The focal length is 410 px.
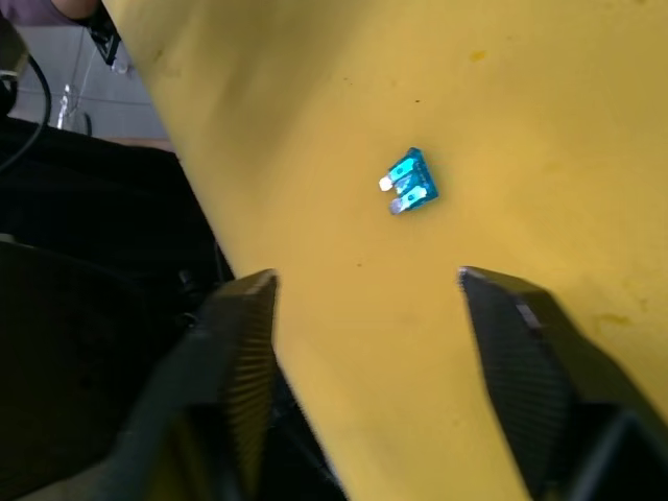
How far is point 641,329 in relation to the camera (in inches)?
4.07

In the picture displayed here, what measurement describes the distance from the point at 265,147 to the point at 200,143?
7.2 cm

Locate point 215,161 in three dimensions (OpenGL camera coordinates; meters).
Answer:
(-0.073, 0.053, -0.254)

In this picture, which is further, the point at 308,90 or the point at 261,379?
the point at 308,90

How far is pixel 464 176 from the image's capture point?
139 mm

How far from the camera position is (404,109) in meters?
0.16

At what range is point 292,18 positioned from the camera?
0.21m

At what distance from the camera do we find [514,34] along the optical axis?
12.9 cm

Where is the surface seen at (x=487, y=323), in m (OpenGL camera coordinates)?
(0.035, -0.017, -0.093)

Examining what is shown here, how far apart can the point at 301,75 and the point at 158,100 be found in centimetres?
16.7

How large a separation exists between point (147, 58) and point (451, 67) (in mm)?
281

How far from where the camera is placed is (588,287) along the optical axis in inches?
4.42

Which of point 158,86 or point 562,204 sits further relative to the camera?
point 158,86

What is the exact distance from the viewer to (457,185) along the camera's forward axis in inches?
5.55

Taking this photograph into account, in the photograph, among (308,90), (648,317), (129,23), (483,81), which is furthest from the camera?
(129,23)

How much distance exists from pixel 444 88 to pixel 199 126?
0.18 metres

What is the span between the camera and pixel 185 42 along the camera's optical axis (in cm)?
28.5

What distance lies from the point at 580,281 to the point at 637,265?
0.01m

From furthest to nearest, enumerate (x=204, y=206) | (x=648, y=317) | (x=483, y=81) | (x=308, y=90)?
(x=204, y=206) → (x=308, y=90) → (x=483, y=81) → (x=648, y=317)

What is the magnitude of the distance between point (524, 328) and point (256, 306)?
49 millimetres

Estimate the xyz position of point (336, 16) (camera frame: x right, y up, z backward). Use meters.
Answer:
(0.002, 0.105, -0.185)

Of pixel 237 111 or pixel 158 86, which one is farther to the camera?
pixel 158 86

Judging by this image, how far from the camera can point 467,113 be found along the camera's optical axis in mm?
139
